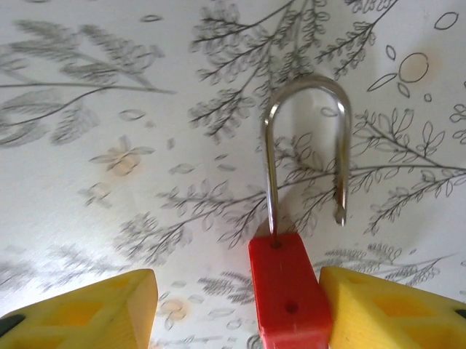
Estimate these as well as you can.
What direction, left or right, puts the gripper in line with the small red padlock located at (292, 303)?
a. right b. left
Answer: a
